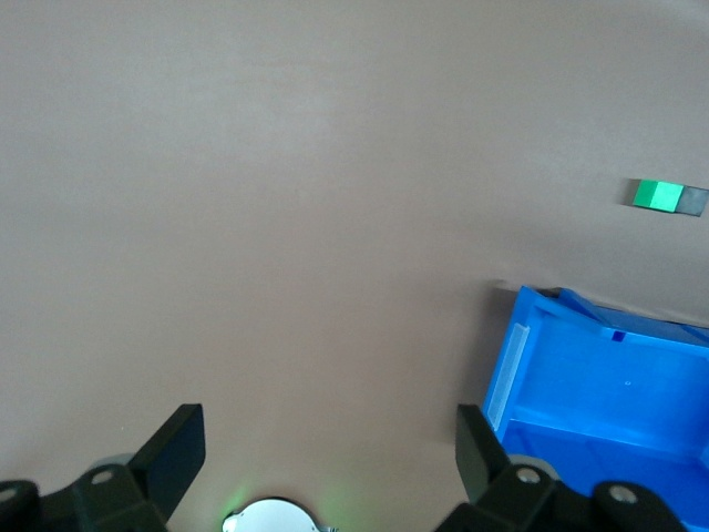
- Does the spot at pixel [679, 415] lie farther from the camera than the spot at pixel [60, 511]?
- yes
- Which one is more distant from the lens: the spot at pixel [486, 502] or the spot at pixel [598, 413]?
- the spot at pixel [598, 413]
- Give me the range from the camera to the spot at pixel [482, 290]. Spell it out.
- six hundred twenty millimetres
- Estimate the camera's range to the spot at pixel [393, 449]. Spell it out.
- six hundred ninety-five millimetres
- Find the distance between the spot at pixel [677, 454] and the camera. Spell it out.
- six hundred fifty-three millimetres
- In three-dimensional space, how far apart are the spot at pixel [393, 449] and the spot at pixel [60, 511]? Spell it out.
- six hundred fifty-one millimetres
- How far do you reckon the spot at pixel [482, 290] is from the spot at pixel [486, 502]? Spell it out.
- five hundred forty-seven millimetres
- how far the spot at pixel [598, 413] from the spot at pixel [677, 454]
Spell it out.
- one hundred thirty-eight millimetres
